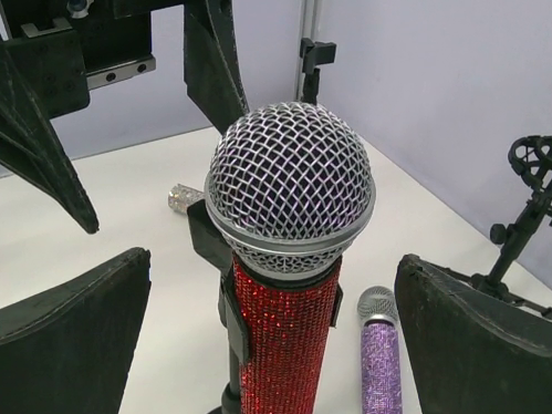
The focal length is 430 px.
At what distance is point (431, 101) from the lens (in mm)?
692

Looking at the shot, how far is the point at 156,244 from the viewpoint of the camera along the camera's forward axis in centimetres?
60.7

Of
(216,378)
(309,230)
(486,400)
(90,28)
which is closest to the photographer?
(486,400)

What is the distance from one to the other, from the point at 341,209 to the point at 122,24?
7.49 inches

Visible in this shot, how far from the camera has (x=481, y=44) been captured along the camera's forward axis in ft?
1.930

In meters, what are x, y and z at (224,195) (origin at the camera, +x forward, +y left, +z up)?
(0.123, 0.015, 0.003)

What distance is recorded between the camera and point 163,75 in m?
0.827

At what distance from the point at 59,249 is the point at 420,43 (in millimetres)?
619

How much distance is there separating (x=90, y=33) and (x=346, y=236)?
19.2 centimetres

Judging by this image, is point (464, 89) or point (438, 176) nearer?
point (464, 89)

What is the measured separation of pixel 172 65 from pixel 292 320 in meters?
0.764

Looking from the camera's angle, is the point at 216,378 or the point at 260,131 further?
the point at 216,378

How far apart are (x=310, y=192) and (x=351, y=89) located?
2.603ft

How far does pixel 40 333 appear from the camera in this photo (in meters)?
0.083

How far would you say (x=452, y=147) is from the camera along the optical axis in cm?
68.2

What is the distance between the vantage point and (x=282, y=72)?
3.125 ft

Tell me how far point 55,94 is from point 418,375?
22.0 cm

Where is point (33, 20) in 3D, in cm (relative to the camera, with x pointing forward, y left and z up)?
(20.9, 11.7, 9.0)

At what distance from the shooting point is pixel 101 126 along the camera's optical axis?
2.719ft

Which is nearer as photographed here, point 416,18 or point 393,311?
point 393,311

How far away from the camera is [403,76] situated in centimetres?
73.2

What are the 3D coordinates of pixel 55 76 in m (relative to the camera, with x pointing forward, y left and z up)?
(0.224, 0.114, 0.067)

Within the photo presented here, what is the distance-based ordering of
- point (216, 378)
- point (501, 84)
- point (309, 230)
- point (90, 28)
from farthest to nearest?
point (501, 84) → point (216, 378) → point (90, 28) → point (309, 230)
